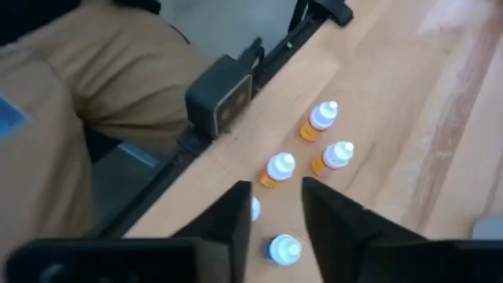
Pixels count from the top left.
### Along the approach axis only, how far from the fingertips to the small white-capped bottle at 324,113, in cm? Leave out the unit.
8.8

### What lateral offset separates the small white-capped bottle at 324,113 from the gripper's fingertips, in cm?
right by 4.2

